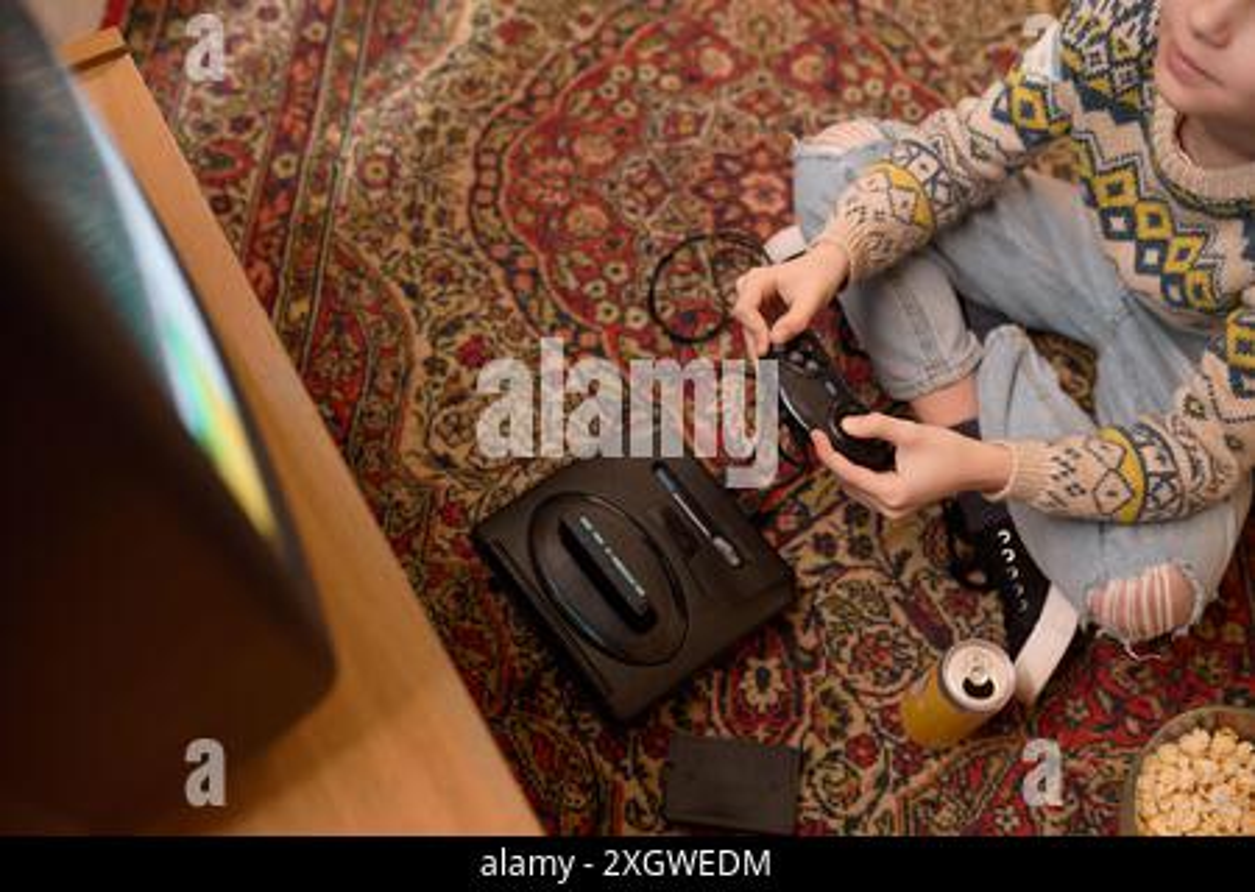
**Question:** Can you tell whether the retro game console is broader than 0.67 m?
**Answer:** No.

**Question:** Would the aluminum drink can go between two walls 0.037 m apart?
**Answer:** No.

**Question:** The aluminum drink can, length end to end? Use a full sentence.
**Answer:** Measured along its longest side, the aluminum drink can is about 0.11 m.

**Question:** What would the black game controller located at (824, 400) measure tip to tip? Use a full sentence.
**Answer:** The estimated length of the black game controller located at (824, 400) is 0.14 m.

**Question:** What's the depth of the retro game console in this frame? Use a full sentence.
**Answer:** The camera sees the retro game console at a depth of 1.58 m.

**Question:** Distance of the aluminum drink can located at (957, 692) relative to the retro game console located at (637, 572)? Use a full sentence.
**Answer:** In the real scene, the retro game console located at (637, 572) and the aluminum drink can located at (957, 692) are separated by 0.30 m, point to point.

